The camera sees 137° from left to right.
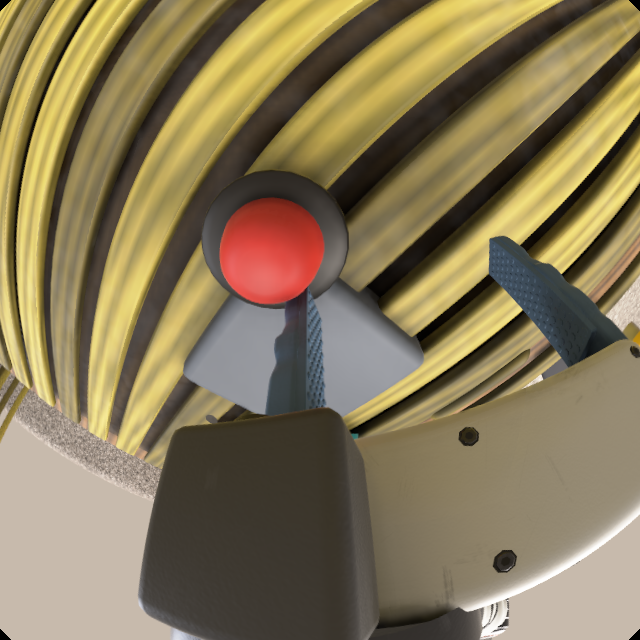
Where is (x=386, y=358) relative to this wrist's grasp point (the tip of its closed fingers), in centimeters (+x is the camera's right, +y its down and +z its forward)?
(4.7, 3.6, 4.1)

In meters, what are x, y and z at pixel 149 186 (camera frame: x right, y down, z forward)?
(-0.097, -0.076, 0.118)

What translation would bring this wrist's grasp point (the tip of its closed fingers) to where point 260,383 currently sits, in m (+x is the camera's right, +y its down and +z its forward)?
(-0.042, 0.056, 0.055)

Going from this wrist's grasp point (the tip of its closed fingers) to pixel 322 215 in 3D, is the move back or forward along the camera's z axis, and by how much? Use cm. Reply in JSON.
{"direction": "back", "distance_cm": 2.6}

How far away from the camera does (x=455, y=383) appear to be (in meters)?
0.227

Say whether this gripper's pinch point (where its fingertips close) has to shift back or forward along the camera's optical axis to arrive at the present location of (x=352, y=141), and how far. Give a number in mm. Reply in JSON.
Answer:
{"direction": "back", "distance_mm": 25}

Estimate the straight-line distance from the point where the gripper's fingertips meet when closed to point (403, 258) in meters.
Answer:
0.080

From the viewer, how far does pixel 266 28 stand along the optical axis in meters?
0.072

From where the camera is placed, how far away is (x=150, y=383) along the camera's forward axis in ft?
0.725

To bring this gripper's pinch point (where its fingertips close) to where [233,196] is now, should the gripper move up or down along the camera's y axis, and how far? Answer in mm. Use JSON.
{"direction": "up", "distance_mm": 44}

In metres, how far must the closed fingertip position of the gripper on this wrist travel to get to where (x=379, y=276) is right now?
0.070

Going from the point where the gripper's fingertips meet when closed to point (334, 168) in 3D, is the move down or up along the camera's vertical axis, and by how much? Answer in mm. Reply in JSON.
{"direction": "up", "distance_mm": 67}

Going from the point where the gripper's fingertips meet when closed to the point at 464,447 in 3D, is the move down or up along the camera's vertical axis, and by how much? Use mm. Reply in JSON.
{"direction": "down", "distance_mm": 34}

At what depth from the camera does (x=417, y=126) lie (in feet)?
0.403

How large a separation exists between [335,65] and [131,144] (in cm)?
12.9

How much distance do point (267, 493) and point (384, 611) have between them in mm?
31

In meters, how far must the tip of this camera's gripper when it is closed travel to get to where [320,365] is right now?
0.040

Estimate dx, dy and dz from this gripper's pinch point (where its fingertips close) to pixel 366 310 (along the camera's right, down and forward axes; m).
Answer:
(0.030, 0.004, 0.023)

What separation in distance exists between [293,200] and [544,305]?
11.4cm

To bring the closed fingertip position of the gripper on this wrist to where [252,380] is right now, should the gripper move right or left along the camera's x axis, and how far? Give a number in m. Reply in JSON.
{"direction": "left", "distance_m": 0.048}
